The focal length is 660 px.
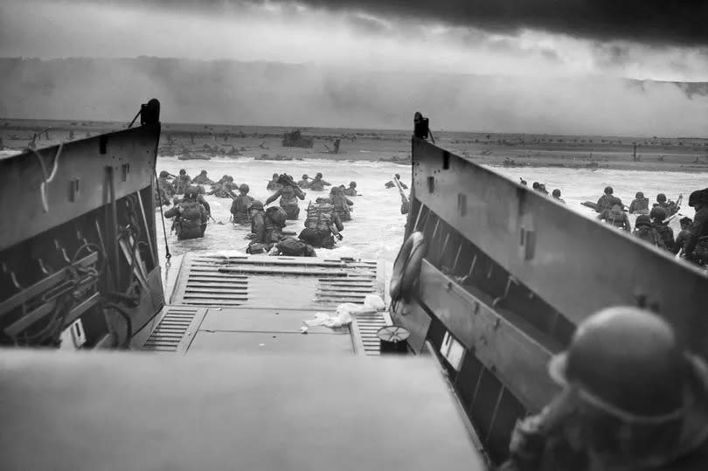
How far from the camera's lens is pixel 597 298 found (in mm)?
2301

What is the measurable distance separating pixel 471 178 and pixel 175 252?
7.77m

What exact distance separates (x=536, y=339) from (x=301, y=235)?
791 centimetres

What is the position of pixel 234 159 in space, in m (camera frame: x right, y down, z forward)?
(-6.21, -3.96, 34.38)

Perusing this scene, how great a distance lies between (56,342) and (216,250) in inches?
289

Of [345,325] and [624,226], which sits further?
[624,226]

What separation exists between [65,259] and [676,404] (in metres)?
3.65

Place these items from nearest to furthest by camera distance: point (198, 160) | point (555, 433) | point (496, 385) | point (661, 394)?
point (661, 394) < point (555, 433) < point (496, 385) < point (198, 160)

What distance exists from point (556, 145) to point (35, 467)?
63.8 m

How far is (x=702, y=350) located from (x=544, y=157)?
46.0 m

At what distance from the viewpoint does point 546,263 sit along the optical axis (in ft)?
9.12

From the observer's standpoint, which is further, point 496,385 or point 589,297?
point 496,385

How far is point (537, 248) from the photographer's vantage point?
2.90 m

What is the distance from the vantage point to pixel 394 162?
119 ft

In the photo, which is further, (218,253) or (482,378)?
(218,253)

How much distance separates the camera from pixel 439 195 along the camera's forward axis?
497 centimetres

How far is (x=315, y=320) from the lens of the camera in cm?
572

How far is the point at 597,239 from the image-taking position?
7.66 feet

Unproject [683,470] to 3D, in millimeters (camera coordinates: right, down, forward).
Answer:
(744, 532, 1494)

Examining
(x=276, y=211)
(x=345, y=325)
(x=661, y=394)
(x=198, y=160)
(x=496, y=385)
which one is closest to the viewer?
(x=661, y=394)

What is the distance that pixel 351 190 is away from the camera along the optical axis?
18531 millimetres

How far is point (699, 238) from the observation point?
9.10 metres

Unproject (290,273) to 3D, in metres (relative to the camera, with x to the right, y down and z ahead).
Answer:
(-0.66, 0.39, 6.93)
